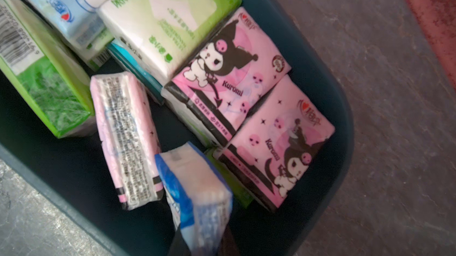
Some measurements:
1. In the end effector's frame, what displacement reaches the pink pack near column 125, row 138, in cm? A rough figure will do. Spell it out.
five centimetres to the left; four centimetres up; three centimetres forward
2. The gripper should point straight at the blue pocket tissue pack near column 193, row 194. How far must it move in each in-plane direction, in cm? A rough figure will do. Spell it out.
zero centimetres to the left; three centimetres up
